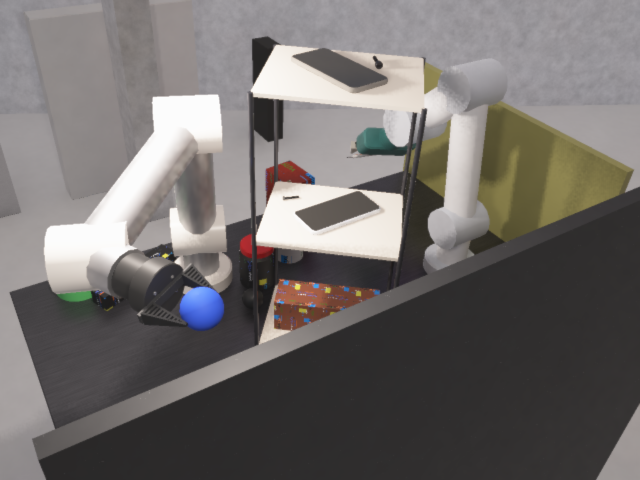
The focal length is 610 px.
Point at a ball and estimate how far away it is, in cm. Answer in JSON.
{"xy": [202, 308], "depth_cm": 75.6}
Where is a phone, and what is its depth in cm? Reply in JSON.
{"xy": [339, 70], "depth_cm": 87.7}
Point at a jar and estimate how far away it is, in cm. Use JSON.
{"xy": [262, 264], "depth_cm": 122.4}
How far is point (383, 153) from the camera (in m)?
1.387
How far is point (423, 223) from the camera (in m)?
1.496
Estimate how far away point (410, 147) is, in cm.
104.7
